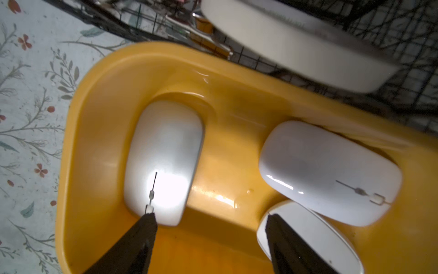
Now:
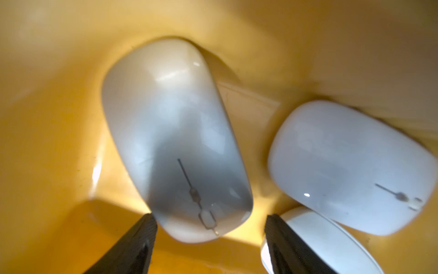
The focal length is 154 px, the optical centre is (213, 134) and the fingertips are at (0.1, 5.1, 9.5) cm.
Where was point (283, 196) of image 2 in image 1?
[274, 191]
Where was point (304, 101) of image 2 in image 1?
[283, 121]
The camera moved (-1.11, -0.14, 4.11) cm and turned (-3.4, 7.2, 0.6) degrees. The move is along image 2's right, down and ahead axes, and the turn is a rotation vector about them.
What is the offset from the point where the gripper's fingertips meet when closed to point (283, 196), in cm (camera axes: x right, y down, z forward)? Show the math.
Same point in image 1: (274, 191)
Lens distortion: small
Corrected for the turn = (274, 191) rotated by (3.4, -7.2, -0.6) degrees = (252, 178)
Parallax in x = 252 - 283 = -31 px
Pixels from centre = 252 - 213 = 39 px
Depth = (focal length · move right - pixels from centre · move ahead) / parallax = (154 · (-1.11) - 39 · 4.11) / (-31) = (-170.94 - 160.29) / (-31) = -331.23 / (-31) = 10.7 cm
Right of the camera ≈ 4.9 cm
Down from the camera ≈ 4.0 cm
Offset = (right, down, depth) - fingertips = (4.9, 4.0, 10.7) - (0.1, 5.1, 9.5) = (4.8, -1.1, 1.2) cm
Between the fingers? no
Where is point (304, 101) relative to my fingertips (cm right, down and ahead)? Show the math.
Same point in image 1: (283, 121)
Lens distortion: small
Corrected for the turn = (283, 121) rotated by (3.4, -7.2, -0.6) degrees = (261, 112)
Parallax in x = 261 - 304 = -43 px
Pixels from centre = 261 - 213 = 48 px
Depth = (focal length · move right - pixels from centre · move ahead) / parallax = (154 · (-1.11) - 48 · 4.11) / (-43) = (-170.94 - 197.28) / (-43) = -368.22 / (-43) = 8.6 cm
Right of the camera = (x - centre x) · depth / focal length = (304 - 213) · 8.6 / 154 = 5.1 cm
Down from the camera = (y - centre y) · depth / focal length = (101 - 134) · 8.6 / 154 = -1.8 cm
Offset = (right, down, depth) - fingertips = (5.1, -1.8, 8.6) - (0.1, 5.1, 9.5) = (5.0, -6.9, -0.9) cm
Between the fingers? no
